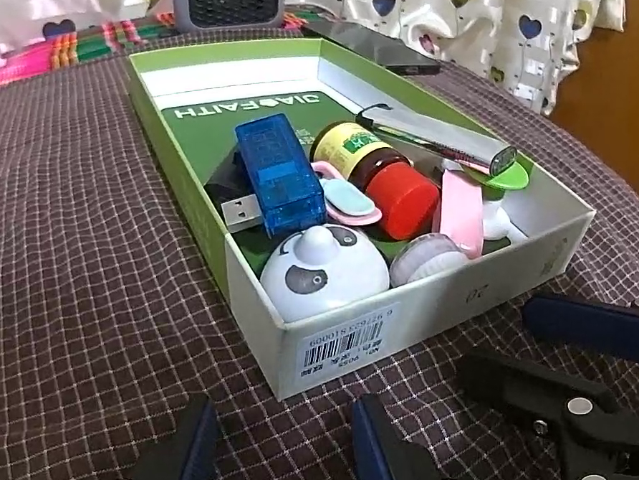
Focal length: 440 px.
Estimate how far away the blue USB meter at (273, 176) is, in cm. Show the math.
Actual size ≈ 2.2 cm
Endpoints: (250, 184), (310, 164)
Apparent size = √((310 - 250)² + (184 - 164)²) = 63 px
Depth = focal length × actual size / apparent size = 440 × 2.2 / 63 = 15.4 cm
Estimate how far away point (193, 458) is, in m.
0.089
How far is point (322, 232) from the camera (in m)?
0.136
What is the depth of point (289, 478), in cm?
11.3
